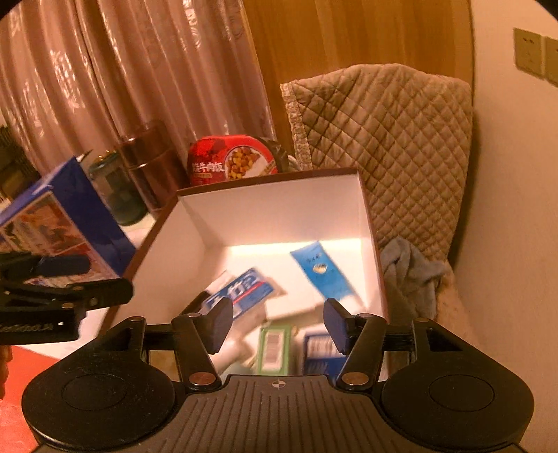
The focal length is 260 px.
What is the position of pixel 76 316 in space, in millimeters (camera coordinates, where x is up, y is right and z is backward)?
(-48, -127, -124)

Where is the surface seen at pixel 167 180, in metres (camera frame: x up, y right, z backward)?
(0.115, -0.209, -0.458)

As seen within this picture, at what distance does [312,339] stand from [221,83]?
1269 mm

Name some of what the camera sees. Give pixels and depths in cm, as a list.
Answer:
- green carton [274,346]: 22.0 cm
- grey cloth [408,275]: 53.2 cm

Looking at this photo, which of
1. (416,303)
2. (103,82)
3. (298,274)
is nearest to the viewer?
(298,274)

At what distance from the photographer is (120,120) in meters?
1.108

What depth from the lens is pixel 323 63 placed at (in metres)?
0.413

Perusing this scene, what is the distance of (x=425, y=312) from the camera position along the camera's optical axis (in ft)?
1.673

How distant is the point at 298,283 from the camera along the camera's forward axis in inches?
13.05

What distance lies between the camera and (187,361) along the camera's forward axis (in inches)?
2.53

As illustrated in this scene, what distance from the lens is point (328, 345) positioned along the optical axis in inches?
7.89

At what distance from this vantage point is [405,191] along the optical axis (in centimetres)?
52.9

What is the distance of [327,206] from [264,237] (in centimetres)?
10.5

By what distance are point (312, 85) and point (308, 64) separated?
6.2cm

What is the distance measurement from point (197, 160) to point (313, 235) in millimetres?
273

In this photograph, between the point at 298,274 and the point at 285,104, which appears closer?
the point at 298,274

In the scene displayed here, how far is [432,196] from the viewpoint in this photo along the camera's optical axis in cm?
52.8
